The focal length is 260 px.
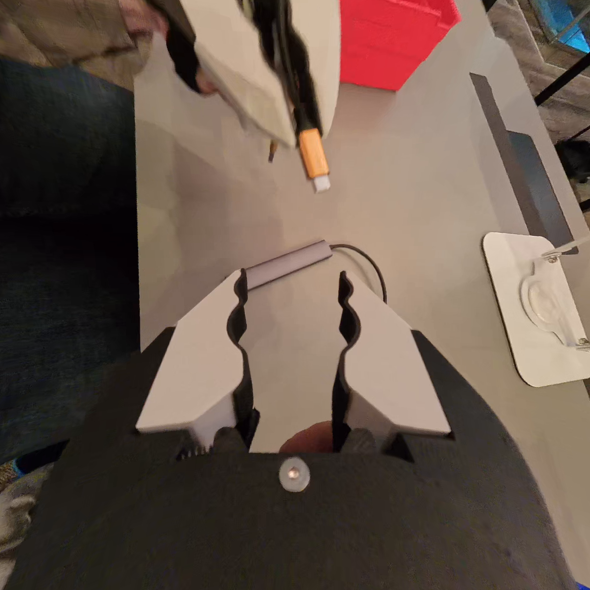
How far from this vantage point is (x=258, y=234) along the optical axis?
0.916 feet

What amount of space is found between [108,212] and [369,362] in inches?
14.81

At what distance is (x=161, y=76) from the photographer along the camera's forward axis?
0.962ft

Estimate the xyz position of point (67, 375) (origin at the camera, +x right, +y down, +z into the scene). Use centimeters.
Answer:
(-20.6, 7.3, 23.0)

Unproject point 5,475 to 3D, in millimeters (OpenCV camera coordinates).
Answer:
(-757, 472, 656)

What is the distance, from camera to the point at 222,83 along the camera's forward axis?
11.5 cm

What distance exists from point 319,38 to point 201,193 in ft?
0.63

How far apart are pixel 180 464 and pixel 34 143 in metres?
0.38

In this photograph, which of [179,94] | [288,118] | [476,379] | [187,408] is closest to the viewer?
[187,408]

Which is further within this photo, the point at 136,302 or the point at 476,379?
the point at 476,379

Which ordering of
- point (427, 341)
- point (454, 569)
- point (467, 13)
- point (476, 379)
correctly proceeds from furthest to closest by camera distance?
point (467, 13), point (476, 379), point (427, 341), point (454, 569)

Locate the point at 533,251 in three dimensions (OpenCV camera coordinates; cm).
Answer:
(38.4, -6.9, 41.7)

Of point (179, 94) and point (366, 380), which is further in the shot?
point (179, 94)

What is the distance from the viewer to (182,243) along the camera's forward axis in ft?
0.82

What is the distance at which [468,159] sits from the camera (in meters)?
0.43

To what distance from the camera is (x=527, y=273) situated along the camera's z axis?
0.40 metres

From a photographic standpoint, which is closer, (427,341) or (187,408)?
(187,408)

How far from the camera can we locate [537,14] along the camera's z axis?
8.354ft

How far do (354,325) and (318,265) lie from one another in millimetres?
200

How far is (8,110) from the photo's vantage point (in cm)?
25.1

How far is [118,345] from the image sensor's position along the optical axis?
0.826ft

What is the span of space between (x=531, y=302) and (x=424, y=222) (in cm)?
19.6

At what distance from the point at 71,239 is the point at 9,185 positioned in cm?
7.0
